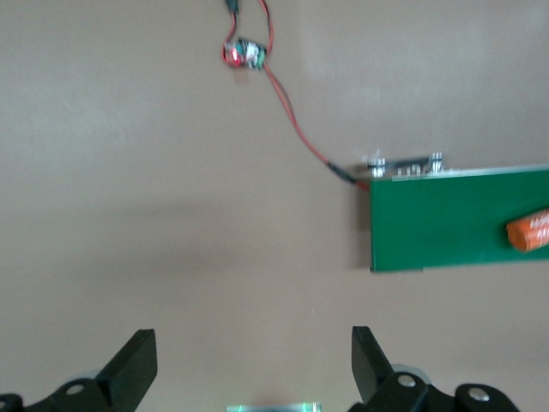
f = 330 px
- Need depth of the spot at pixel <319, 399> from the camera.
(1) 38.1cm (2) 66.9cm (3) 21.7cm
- 2
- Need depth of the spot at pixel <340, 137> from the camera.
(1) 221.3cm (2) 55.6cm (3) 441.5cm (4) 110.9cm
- 2
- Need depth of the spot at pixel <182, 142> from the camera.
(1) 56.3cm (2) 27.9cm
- 1
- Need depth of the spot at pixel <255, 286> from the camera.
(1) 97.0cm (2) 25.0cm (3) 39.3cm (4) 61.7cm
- 4
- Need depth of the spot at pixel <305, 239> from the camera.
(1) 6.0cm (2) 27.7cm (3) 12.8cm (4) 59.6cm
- 4
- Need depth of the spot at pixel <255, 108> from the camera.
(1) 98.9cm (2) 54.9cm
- 2
